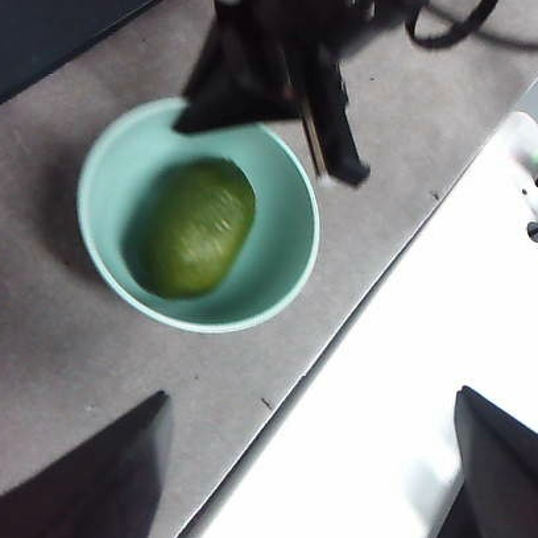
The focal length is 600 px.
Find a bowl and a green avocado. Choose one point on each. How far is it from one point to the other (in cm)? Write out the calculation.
Bowl: pixel (137, 149), depth ≈ 31.9 cm
Green avocado: pixel (205, 207), depth ≈ 32.2 cm
Difference across the image ≈ 4.6 cm
Depth difference = 32.2 - 31.9 = 0.3 cm
Straight-line distance = √(difference across the image² + depth difference²) = √(4.6² + 0.3²) = 4.6 cm
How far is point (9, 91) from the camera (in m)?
0.348
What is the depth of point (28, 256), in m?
0.327
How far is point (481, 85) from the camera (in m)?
0.545
